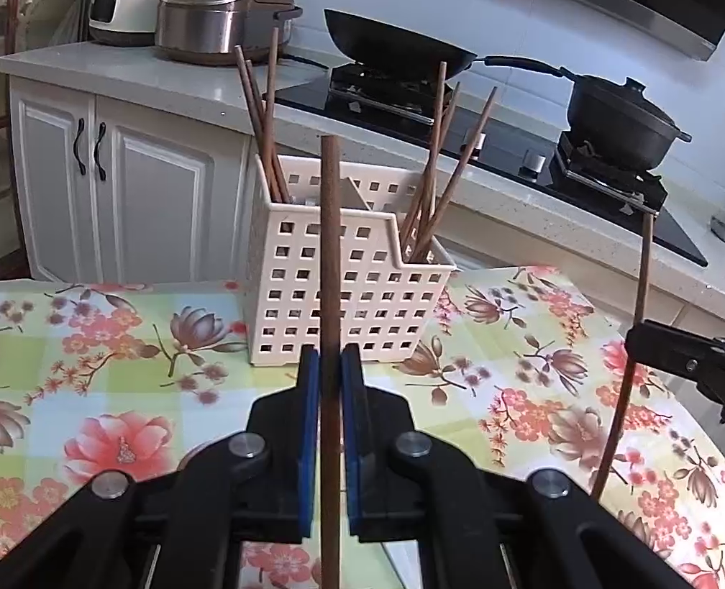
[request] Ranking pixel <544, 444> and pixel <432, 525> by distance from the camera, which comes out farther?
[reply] Pixel <544, 444>
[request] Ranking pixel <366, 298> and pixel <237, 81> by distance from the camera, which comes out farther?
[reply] Pixel <237, 81>
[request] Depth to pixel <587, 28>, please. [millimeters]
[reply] 838 mm
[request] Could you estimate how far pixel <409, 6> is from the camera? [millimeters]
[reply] 940 mm
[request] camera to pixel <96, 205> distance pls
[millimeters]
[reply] 834 mm
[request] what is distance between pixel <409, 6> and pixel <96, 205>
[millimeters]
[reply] 897 mm
